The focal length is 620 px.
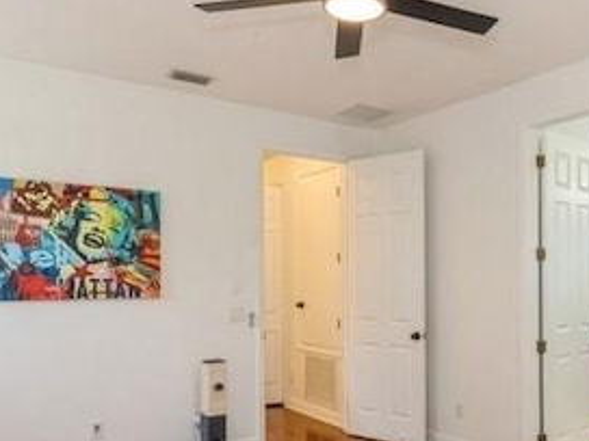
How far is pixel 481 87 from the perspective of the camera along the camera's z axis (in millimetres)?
4165

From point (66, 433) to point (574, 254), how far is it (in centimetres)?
358

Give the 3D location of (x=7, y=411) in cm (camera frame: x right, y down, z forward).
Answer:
(-165, 116, 395)

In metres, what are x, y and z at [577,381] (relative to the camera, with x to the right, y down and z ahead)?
(2.03, 1.16, 4.06)

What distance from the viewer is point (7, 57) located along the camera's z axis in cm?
411

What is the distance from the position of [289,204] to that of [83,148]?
104 inches

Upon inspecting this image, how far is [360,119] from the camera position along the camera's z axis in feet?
16.8

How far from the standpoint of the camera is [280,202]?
6.70 metres

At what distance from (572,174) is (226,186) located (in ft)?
8.23

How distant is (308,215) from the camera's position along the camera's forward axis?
6234 millimetres

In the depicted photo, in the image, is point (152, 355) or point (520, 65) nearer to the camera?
point (520, 65)

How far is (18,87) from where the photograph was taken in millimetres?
4147

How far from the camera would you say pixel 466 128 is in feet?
14.7

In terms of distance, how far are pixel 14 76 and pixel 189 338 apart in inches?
75.8

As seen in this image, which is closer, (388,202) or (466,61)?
(466,61)

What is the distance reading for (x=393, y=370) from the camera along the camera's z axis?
4.75 metres

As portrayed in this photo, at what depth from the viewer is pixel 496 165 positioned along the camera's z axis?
417 cm

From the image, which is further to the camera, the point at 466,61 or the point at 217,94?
the point at 217,94

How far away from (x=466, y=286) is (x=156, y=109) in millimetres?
2487

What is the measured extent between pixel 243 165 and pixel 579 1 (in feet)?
8.74

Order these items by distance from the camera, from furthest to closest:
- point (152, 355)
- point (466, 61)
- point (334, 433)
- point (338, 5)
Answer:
point (334, 433) > point (152, 355) > point (466, 61) > point (338, 5)

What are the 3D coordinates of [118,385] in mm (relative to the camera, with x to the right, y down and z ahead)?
(-1115, 1105, 4241)

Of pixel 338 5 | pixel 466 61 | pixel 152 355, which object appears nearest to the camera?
pixel 338 5
